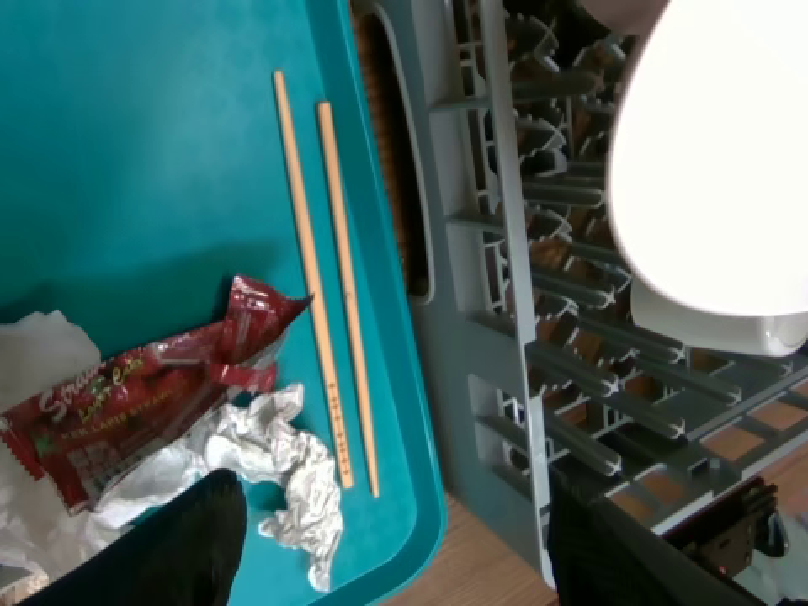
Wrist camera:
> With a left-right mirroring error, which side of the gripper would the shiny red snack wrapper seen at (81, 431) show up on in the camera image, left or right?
right
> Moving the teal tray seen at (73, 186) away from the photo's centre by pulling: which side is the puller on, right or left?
left
